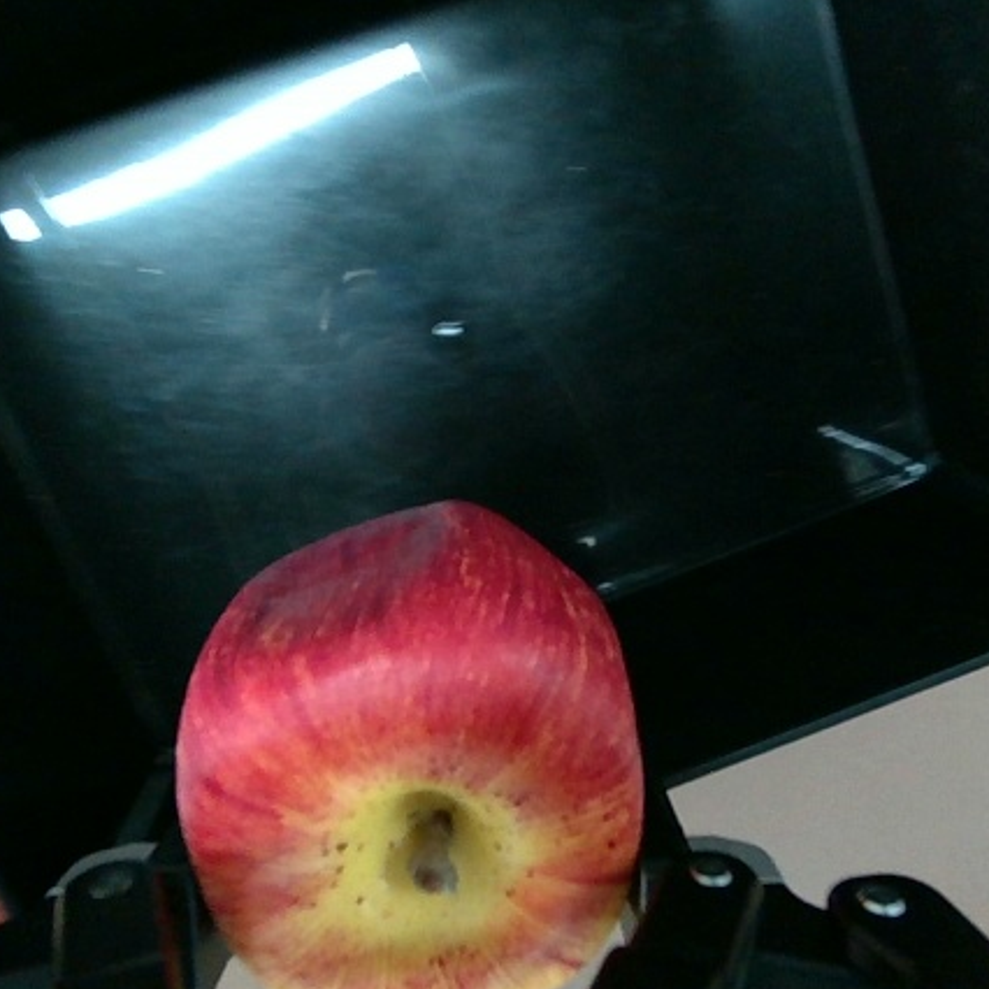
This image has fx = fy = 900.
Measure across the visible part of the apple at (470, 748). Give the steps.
Real size ≈ 6.2 cm
Opposite edges: (177, 748), (639, 748)
Apparent size = 639 - 177 = 462 px
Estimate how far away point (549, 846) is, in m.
0.12
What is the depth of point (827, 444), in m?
0.33
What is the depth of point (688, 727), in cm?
25.1
